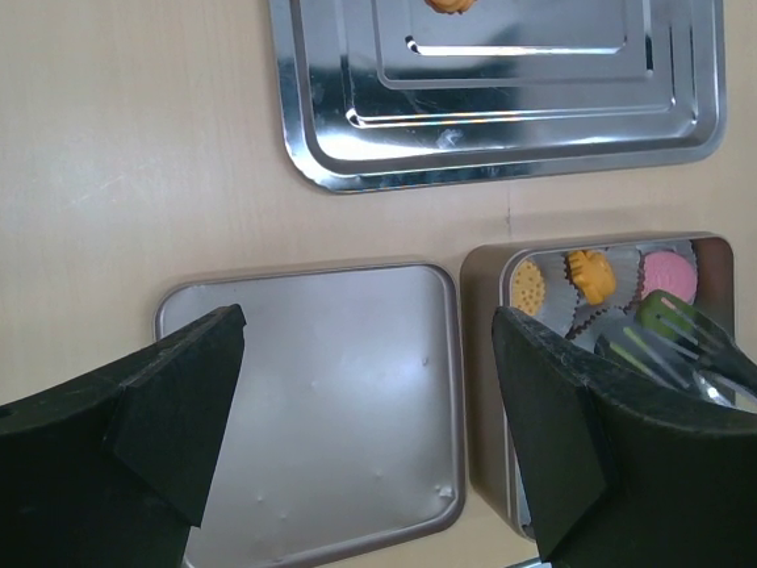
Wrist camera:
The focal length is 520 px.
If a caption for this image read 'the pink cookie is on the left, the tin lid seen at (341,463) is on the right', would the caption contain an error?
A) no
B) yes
B
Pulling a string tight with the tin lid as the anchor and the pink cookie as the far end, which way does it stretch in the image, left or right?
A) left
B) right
B
